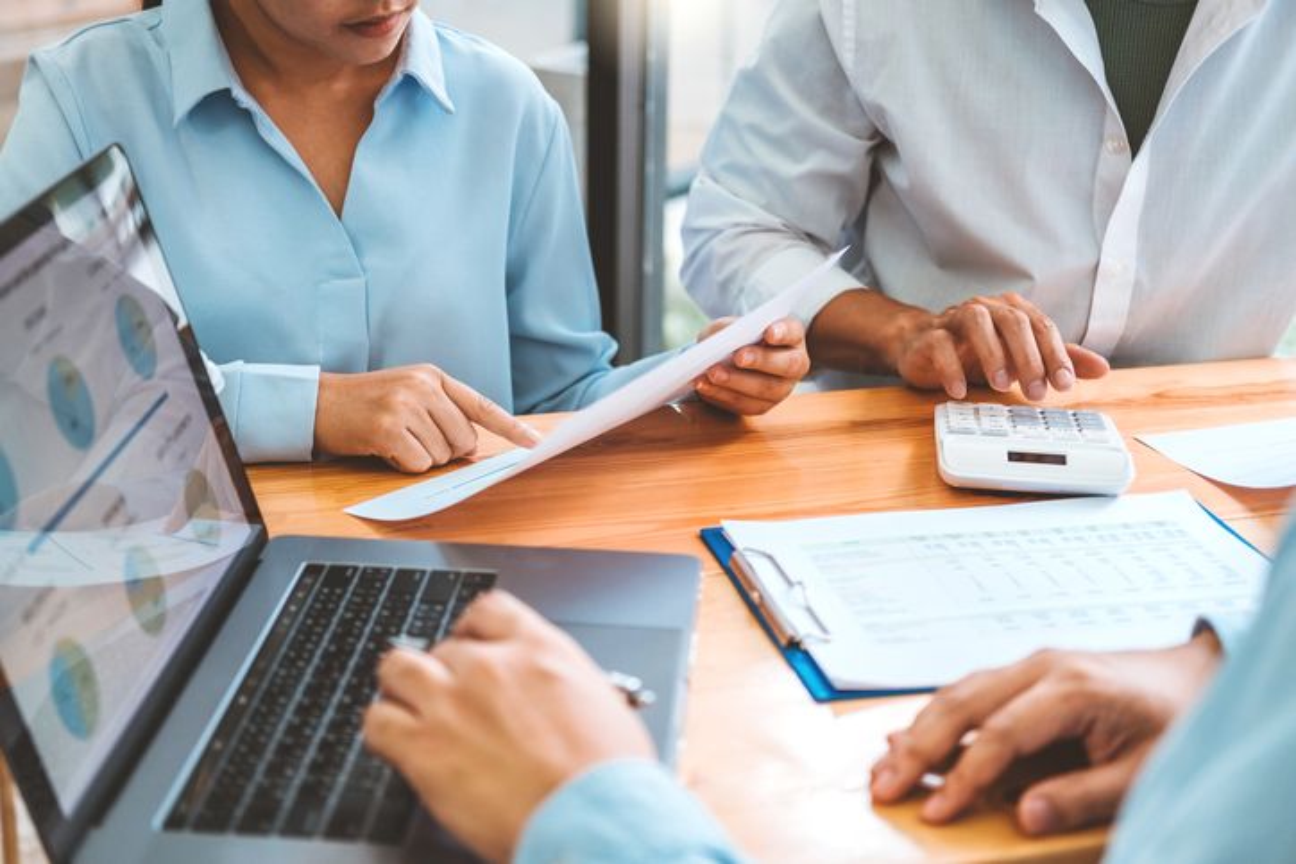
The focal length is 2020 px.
For the point at <1225, 492> versus the laptop keyboard, the deeper object is the point at <1225, 492>.
For the point at <443, 451> versus the blue clipboard located at <804, 657>, the deeper object is the point at <443, 451>.
For the point at <840, 111> versus the white calculator, the deeper object is the point at <840, 111>.
For the document on clipboard located at <987, 584> versus the point at <996, 181>, the deeper object is the point at <996, 181>.
The distance from the document on clipboard located at <987, 584> to the blue clipboard located at <804, 657> is 4.9 inches.
From the laptop keyboard located at <319, 711> to the white calculator located at <1031, 449> it is 18.7 inches.
